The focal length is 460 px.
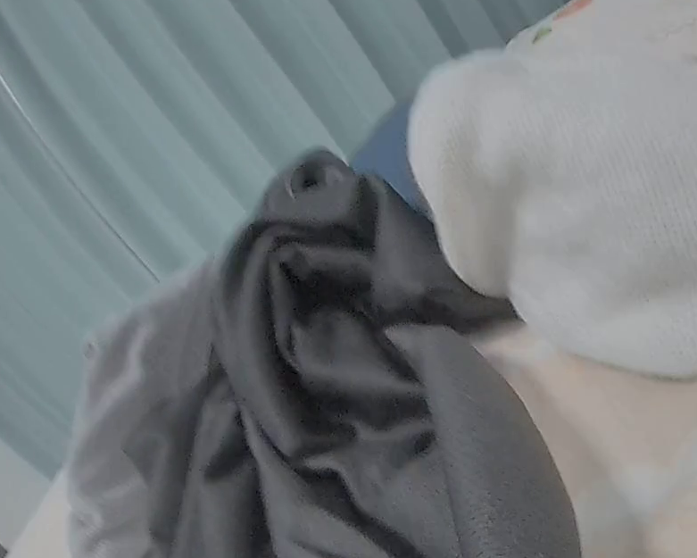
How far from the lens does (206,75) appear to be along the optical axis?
1417 millimetres

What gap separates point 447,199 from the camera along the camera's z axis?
0.454ft

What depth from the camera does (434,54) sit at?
49.90 inches

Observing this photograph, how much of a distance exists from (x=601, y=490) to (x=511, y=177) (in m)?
0.091

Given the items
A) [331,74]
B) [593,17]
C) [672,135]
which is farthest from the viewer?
[331,74]

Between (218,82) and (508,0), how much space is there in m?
0.849

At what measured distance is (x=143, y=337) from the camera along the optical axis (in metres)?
0.303

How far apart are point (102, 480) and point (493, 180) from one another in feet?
0.911

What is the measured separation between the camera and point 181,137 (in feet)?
4.945

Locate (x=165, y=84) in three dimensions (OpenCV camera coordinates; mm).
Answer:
(-578, -594, 1447)

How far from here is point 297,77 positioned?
4.492ft

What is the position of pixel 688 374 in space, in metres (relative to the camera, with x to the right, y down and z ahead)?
(0.089, 0.023, 0.098)

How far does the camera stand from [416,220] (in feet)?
0.604

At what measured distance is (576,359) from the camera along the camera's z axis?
0.139 metres

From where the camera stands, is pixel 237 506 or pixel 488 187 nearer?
pixel 488 187

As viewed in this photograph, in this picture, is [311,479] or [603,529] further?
[311,479]

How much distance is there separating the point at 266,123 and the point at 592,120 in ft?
4.672

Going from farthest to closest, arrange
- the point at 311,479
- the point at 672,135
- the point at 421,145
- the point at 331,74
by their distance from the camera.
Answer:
the point at 331,74 > the point at 311,479 > the point at 421,145 > the point at 672,135

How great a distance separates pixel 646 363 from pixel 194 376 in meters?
0.282

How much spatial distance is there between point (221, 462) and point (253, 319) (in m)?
0.061

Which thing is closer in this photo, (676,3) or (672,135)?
(672,135)

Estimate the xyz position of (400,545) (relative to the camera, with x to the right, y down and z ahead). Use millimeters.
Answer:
(10, 68, 107)

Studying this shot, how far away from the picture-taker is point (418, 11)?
1.233 meters
